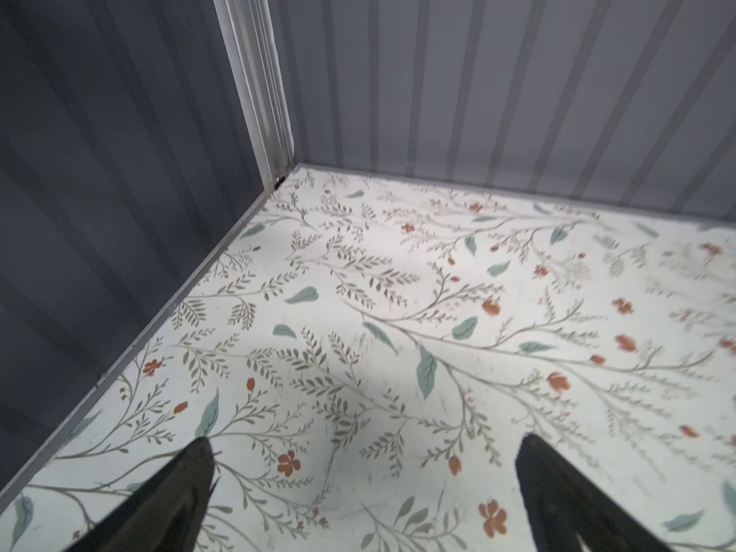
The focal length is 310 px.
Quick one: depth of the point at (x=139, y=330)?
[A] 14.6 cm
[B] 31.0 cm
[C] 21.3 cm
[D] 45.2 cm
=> B
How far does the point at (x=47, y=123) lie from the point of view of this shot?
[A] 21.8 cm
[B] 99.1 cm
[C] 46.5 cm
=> A
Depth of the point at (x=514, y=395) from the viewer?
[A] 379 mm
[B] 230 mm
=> B
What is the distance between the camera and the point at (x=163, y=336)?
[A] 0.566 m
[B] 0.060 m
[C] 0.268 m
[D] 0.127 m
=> C
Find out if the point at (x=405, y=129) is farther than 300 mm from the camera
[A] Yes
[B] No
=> A
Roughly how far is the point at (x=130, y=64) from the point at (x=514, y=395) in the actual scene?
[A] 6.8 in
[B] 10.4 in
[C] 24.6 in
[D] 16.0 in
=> D
